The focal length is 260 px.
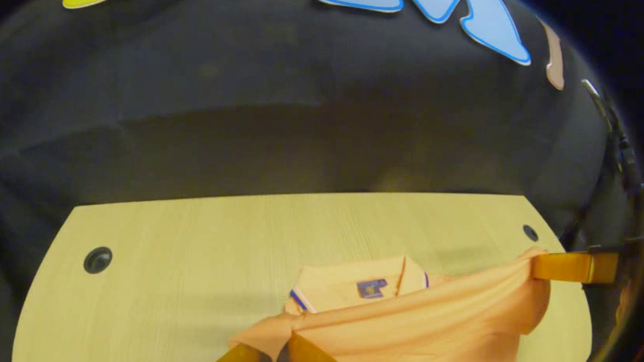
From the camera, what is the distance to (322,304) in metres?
0.273

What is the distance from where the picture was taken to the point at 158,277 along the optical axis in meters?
0.267

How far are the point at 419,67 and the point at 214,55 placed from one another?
0.278 metres

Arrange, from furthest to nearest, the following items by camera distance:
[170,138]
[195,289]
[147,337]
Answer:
[170,138]
[195,289]
[147,337]

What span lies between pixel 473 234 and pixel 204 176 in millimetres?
515

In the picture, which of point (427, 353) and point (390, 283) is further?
point (390, 283)

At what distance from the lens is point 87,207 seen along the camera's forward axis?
0.362m

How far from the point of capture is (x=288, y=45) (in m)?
0.278

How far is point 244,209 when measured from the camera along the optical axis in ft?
1.358

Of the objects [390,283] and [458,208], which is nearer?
[390,283]

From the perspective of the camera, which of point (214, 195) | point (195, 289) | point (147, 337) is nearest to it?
point (147, 337)

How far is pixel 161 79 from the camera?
0.267 m

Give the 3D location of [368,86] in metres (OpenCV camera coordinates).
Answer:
(0.071, -0.156, 0.336)

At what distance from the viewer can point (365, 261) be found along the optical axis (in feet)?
1.117

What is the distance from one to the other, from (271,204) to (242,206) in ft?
0.169

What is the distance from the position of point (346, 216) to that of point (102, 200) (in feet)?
1.633

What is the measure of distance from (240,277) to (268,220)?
128 mm

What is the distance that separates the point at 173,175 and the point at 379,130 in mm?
356

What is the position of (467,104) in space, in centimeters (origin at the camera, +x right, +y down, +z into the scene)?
(25.6, -16.2, 36.4)

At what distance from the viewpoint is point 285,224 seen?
15.42 inches

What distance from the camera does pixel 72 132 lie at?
0.260m

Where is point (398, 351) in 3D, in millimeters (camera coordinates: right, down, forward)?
(91, 189, 192)

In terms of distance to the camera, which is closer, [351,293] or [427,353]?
[427,353]
